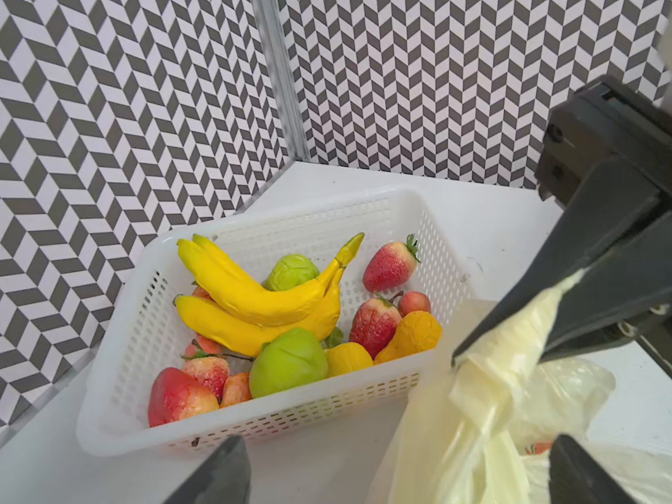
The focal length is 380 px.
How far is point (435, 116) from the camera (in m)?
0.724
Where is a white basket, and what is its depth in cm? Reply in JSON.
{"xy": [147, 338], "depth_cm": 38.4}
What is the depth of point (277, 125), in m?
0.796
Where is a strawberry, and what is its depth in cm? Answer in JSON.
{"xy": [393, 263], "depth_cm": 48.1}
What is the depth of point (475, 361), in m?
0.115
